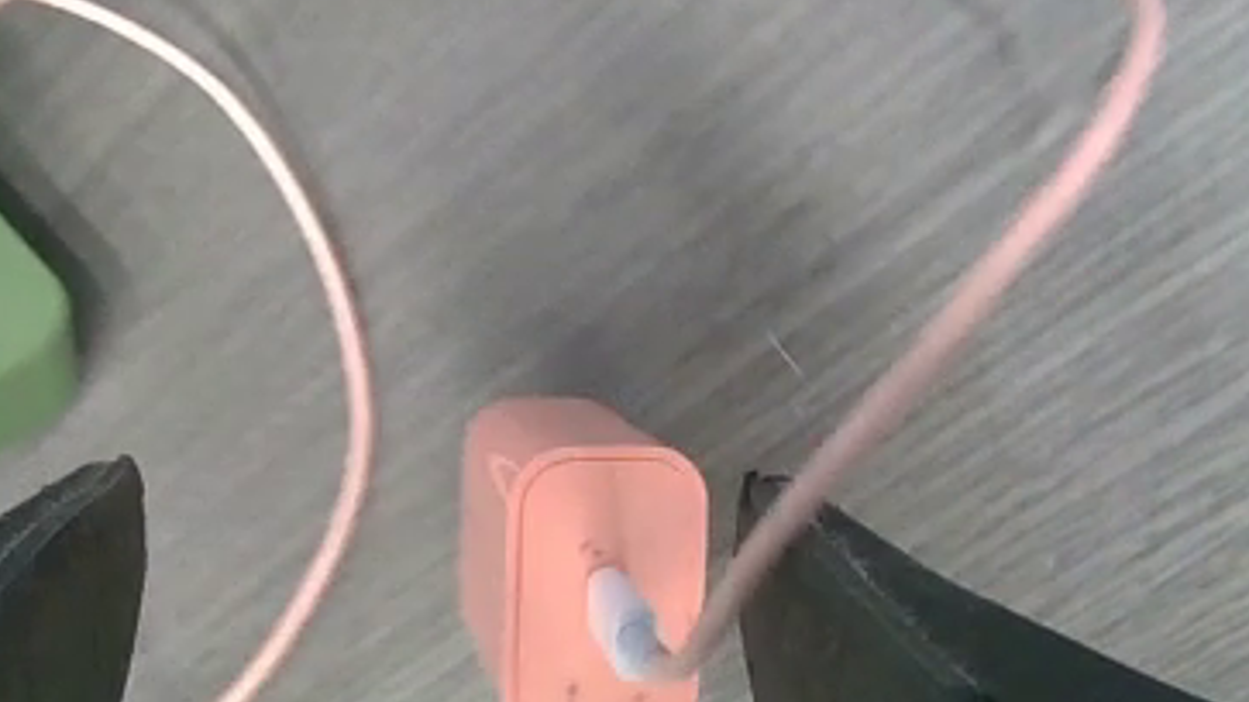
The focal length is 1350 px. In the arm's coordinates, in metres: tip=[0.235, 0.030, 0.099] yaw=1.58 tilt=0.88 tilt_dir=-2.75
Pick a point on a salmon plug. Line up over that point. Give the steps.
Salmon plug: pixel (579, 628)
Going straight down, the gripper lands at: (534, 468)
Error right in the picture ~ 0.006 m
Error up in the picture ~ -0.021 m
Picture right, in the arm's axes = (cos(yaw), sin(yaw)) = (cos(1.58), sin(1.58)) = (-0.009, 1.000)
Picture up, in the arm's axes = (-sin(yaw), cos(yaw)) = (-1.000, -0.009)
Move = error right * picture right + error up * picture up = 0.006 * (-0.009, 1.000) + (-0.021) * (-1.000, -0.009) = (0.021, 0.006) m
Target = tip + move = (0.235, 0.030) + (0.021, 0.006) = (0.256, 0.036) m
Distance to move = sqrt(0.021**2 + 0.006**2) = 0.022 m
Lined up already (within 0.02 m)? 0.022 >= 0.02, so no
